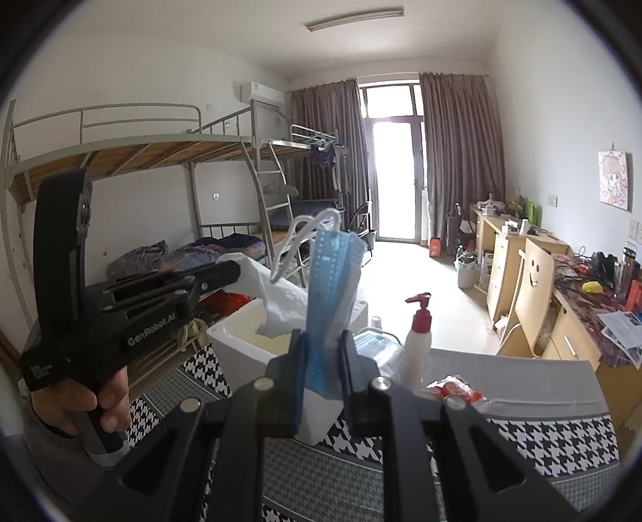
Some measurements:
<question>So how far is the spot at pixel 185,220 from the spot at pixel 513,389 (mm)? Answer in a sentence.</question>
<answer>The straight-line distance between the spot at pixel 185,220 and the spot at pixel 513,389 is 2803 millimeters.</answer>
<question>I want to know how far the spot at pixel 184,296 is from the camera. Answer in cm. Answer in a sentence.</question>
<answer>From where the picture was taken, the spot at pixel 184,296 is about 12.9 centimeters away.</answer>
